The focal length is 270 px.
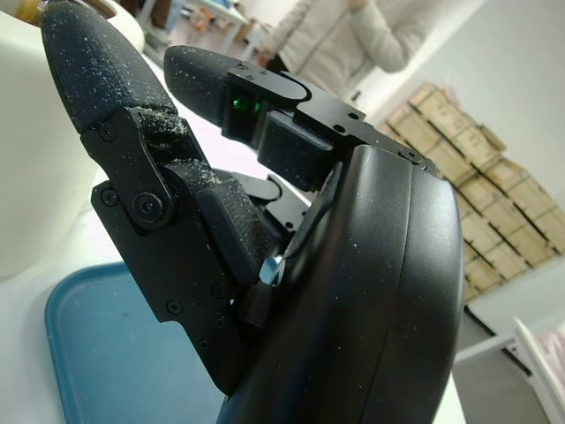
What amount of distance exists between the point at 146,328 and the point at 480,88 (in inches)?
131.18

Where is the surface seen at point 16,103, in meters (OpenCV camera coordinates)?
(-0.111, -0.045, 0.112)

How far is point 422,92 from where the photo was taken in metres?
2.62

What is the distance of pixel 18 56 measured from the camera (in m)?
0.09

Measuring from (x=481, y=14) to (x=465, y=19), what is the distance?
0.419 feet

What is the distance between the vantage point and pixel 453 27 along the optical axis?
7.931 ft

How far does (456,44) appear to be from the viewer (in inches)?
96.74

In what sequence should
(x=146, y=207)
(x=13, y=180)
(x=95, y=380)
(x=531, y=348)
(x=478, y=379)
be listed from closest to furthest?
(x=146, y=207), (x=13, y=180), (x=95, y=380), (x=531, y=348), (x=478, y=379)

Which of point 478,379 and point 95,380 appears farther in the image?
point 478,379

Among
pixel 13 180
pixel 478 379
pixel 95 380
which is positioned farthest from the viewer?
pixel 478 379

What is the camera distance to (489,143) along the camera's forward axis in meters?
2.55

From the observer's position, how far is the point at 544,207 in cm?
254.8

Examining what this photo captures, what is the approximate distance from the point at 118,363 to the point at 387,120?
10.545 feet

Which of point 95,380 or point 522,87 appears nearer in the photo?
point 95,380

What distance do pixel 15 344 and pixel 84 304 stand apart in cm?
4.7

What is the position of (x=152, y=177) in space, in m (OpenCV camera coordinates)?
(-0.030, -0.007, 0.067)

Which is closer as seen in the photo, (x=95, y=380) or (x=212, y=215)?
(x=212, y=215)

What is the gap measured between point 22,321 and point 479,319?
427.2 cm

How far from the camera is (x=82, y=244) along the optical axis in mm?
242

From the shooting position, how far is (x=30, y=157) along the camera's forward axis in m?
0.14

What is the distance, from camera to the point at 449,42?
2471 millimetres

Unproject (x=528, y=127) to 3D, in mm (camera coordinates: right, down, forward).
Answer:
(2428, -759, 2462)

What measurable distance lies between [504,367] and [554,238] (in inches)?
57.55
